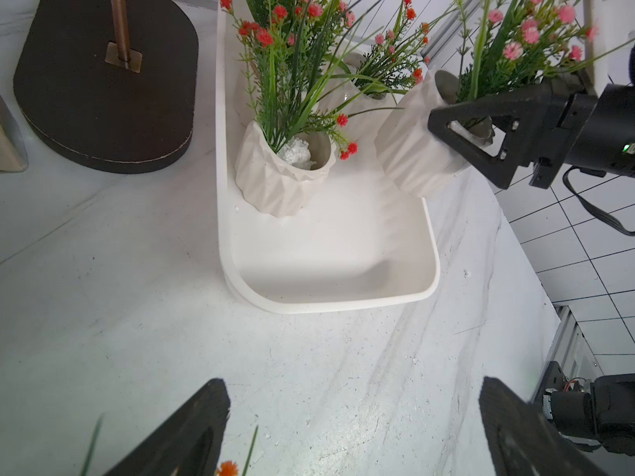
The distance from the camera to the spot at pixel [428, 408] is 0.323 m.
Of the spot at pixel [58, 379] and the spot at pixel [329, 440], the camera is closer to the spot at pixel [58, 379].
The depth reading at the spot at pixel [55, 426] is 0.191 m.
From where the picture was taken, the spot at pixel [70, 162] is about 0.244 m away.
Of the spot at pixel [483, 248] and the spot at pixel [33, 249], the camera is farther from the spot at pixel [483, 248].
